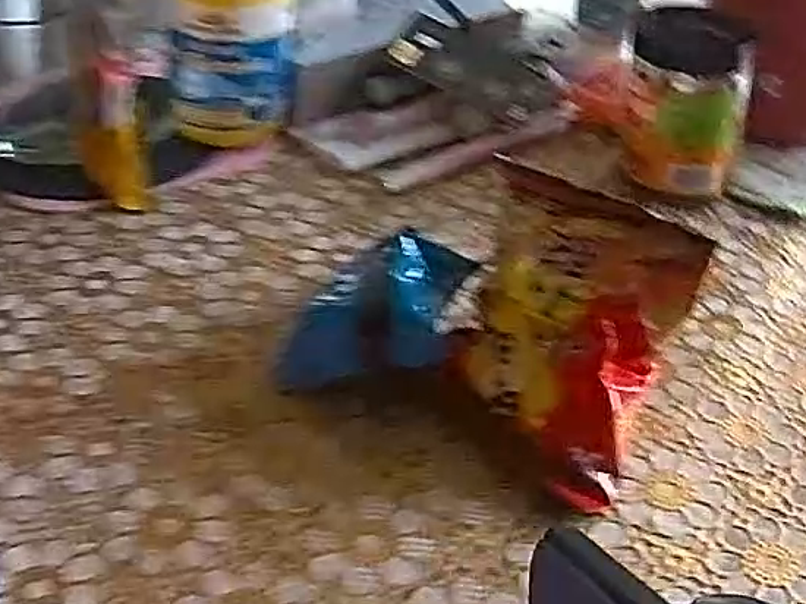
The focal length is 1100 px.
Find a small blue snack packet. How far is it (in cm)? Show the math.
Pixel: (372, 311)
Edge pixels: (347, 385), (421, 235)
Apparent size = √((421 - 347)² + (385 - 235)²) = 167 px
Real size ≈ 6.4 cm
Distance from the camera = focal length × real size / apparent size = 1100 × 6.4 / 167 = 42.2 cm
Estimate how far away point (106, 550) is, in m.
0.342
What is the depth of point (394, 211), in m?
0.509
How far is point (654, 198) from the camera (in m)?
0.516
